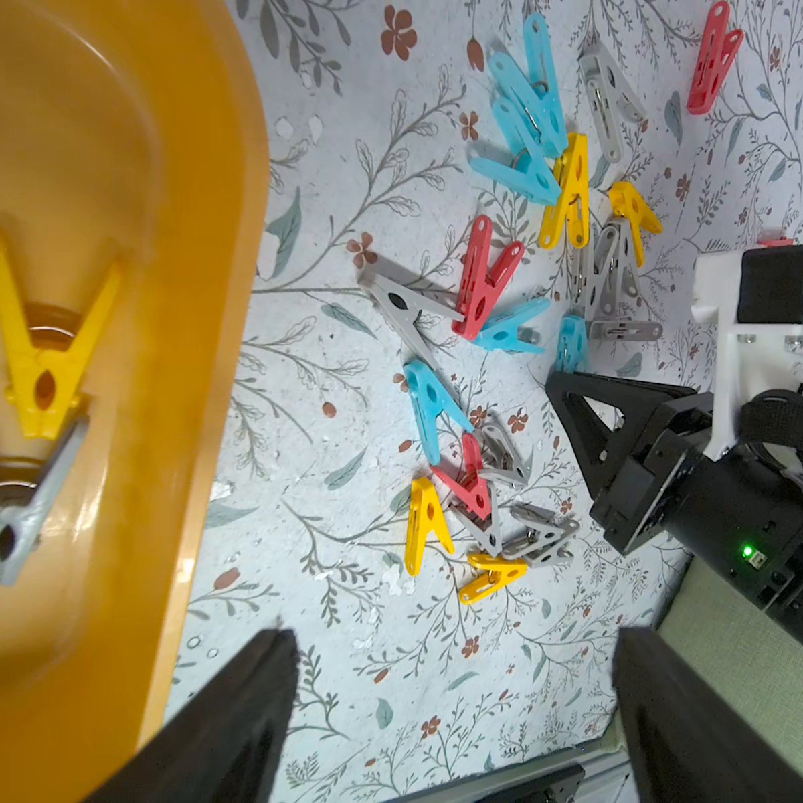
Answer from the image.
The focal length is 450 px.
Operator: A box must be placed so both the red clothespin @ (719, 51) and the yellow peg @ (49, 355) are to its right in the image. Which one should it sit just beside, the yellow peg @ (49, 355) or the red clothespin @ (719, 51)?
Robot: The yellow peg.
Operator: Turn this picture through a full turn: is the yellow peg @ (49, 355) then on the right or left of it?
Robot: Left.
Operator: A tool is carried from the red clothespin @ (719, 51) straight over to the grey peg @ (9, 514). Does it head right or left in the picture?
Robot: Left.
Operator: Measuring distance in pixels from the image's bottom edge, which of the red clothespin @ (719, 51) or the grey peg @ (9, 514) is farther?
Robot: The red clothespin.
